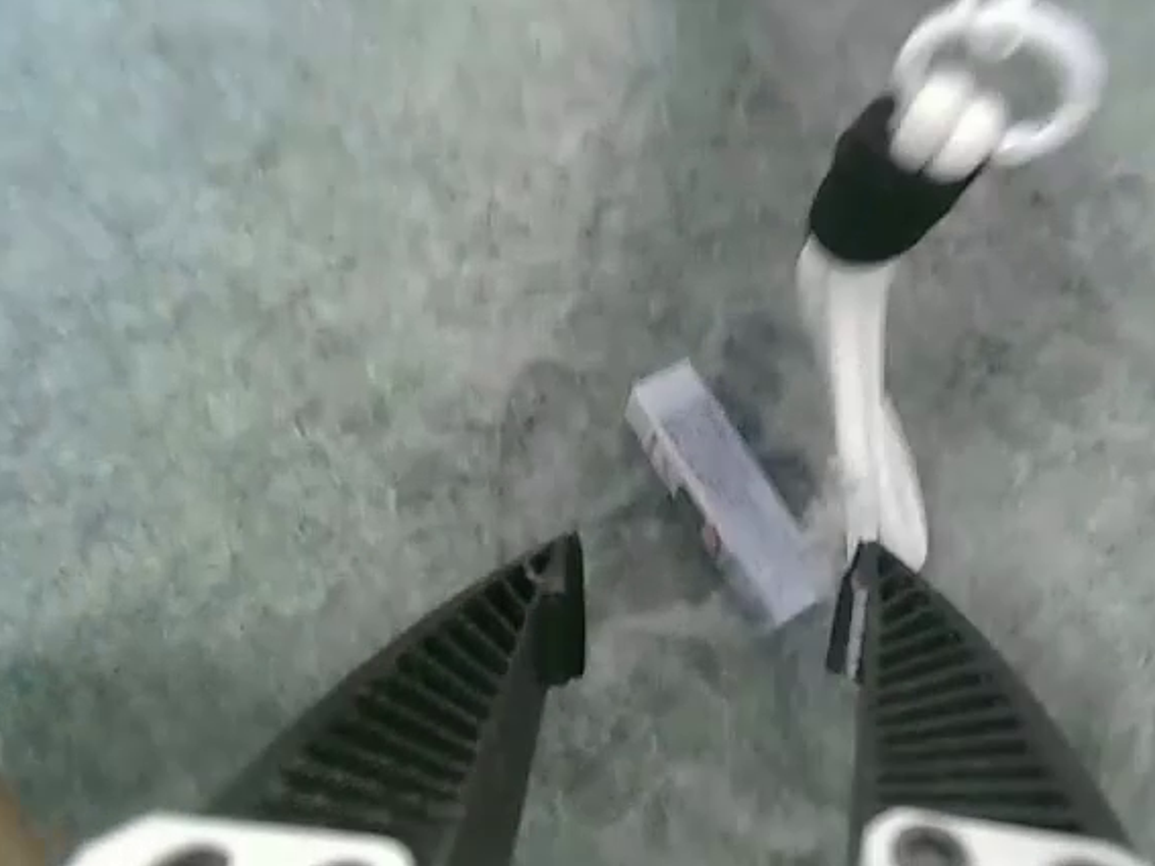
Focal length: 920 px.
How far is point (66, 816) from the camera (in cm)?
18.0
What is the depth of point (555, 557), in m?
0.12
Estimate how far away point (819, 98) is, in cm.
23.7
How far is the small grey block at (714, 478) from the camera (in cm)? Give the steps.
Real span ≈ 5.9 cm
Endpoints: (647, 375), (801, 612)
Apparent span = √((801 − 647)² + (612 − 375)²) = 283 px
Depth = focal length × real span / apparent span = 920 × 5.9 / 283 = 19.2 cm
